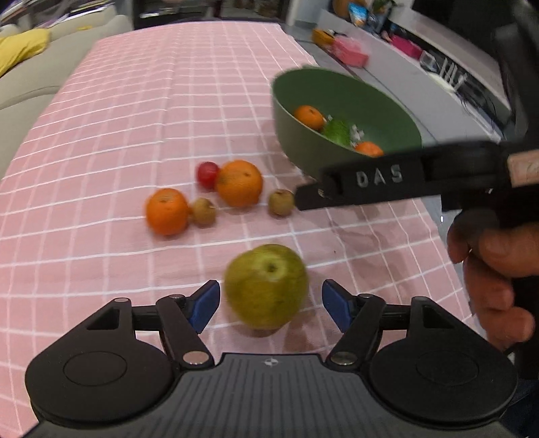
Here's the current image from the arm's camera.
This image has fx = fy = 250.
the green pear_width = 57 millimeters
the red cherry tomato vs the green pear farther = the red cherry tomato
